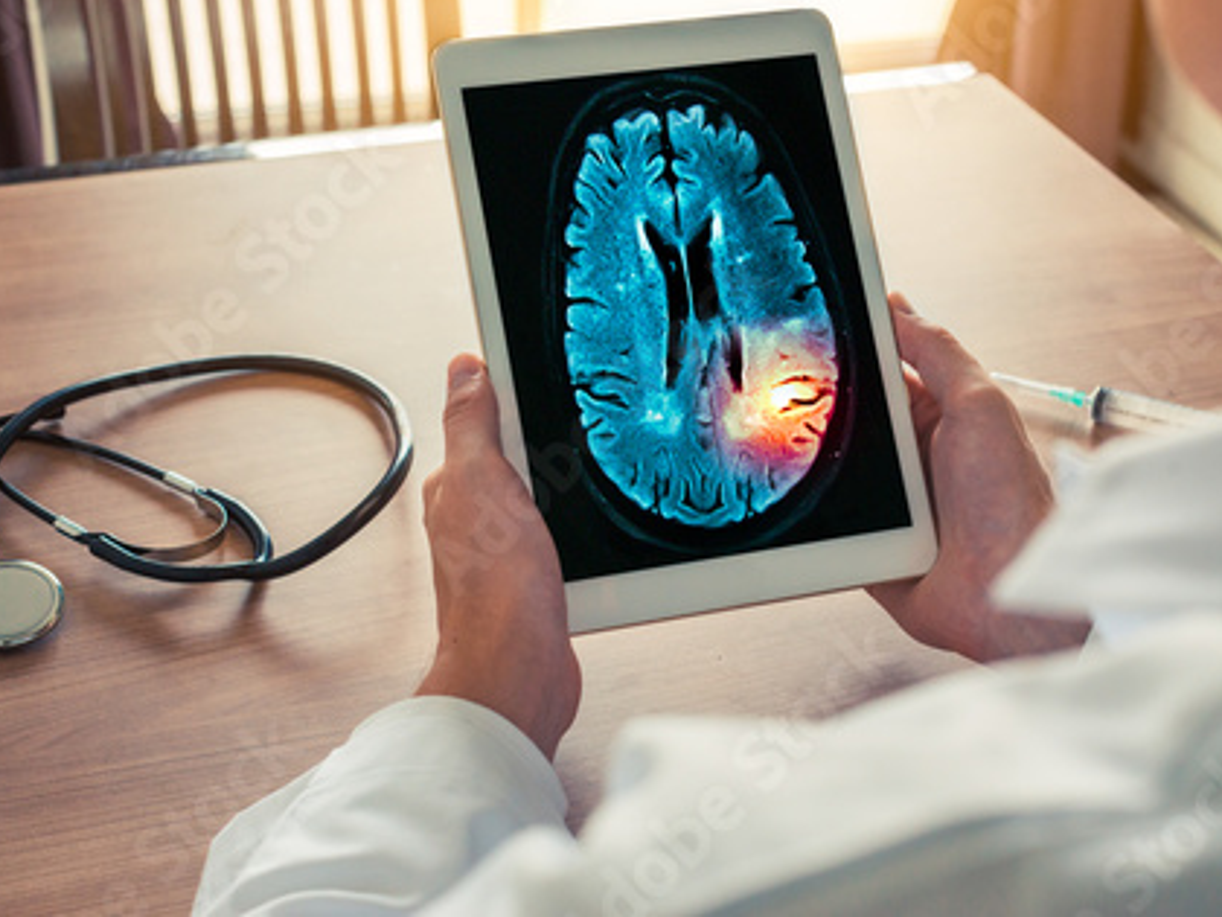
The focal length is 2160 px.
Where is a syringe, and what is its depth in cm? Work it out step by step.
Pixel: (1115, 406)
Endpoints: (990, 374), (1217, 423)
Size in pixels = sqrt((1217 - 990)**2 + (423 - 374)**2) = 232 px
Physical size ~ 10.5 cm
Depth = focal length * physical size / size in pixels = 2160 * 10.5 / 232 = 97.8 cm
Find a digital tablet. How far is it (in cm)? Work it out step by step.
Pixel: (685, 310)
Endpoints: (597, 30), (772, 595)
Size in pixels = sqrt((772 - 597)**2 + (595 - 30)**2) = 591 px
Physical size ~ 24.3 cm
Depth = focal length * physical size / size in pixels = 2160 * 24.3 / 591 = 88.8 cm
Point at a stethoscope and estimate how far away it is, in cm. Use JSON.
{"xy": [42, 595], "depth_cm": 87.9}
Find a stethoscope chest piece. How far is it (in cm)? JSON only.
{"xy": [7, 604], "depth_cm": 87.3}
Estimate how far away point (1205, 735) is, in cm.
50.6
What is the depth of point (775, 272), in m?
0.904
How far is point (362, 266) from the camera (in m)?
1.084
